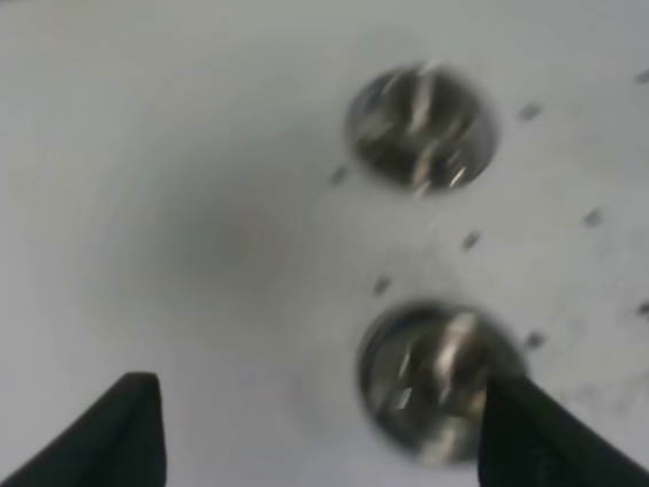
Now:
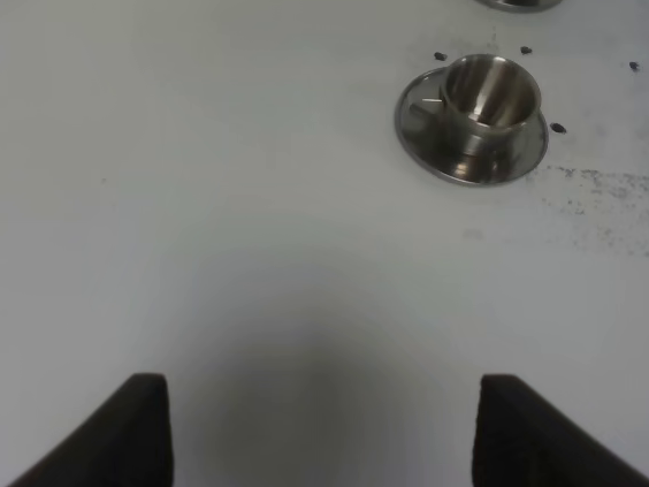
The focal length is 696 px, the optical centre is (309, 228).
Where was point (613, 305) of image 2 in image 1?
out of view
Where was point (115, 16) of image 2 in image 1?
[32, 332]
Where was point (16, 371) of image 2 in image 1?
out of view
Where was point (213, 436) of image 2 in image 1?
out of view
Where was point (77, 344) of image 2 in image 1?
out of view
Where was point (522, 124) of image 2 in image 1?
hidden
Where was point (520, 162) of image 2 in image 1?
hidden
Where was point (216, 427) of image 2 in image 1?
out of view
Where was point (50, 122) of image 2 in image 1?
out of view
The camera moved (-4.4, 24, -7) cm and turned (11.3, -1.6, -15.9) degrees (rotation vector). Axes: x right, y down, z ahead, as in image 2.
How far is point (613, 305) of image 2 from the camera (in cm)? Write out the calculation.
In image 1: out of view, so can't triangulate
Depth ~ 39.6 cm
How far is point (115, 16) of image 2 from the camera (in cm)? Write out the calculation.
In image 1: (32, 332)
Lens distortion: small
With the camera's turn undone = (32, 332) rotated by (-11.3, 1.6, 15.9) degrees = (6, 393)
Disparity in y = 393 - 16 = 377 px
Pixels from centre = 393 - 228 = 165 px
Depth = (focal length * move down - pixels from centre * move ahead) / disparity = (696 * 24 - 165 * (-7)) / 377 = (16704 - (-1155)) / 377 = 17859 / 377 = 47.4 cm
